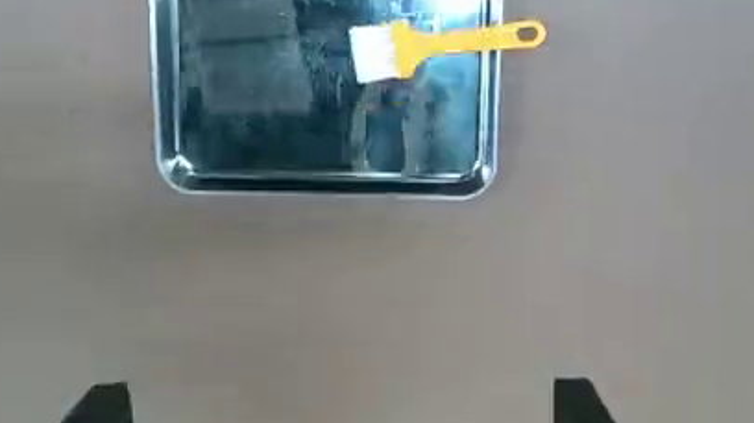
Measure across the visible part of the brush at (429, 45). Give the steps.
Actual size ≈ 14.8 cm
Opposite edges: (354, 56), (544, 29)
Size in pixels = √((544 - 354)² + (56 - 29)²) = 192 px
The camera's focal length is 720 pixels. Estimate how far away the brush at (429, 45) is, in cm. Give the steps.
Distance = focal length × actual size / size in pixels = 720 × 14.8 / 192 = 55.5 cm
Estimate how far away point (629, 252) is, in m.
0.580
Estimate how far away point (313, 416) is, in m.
0.619
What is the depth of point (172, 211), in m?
0.592
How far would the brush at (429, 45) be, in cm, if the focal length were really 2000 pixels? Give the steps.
Distance = focal length × actual size / size in pixels = 2000 × 14.8 / 192 = 154.2 cm
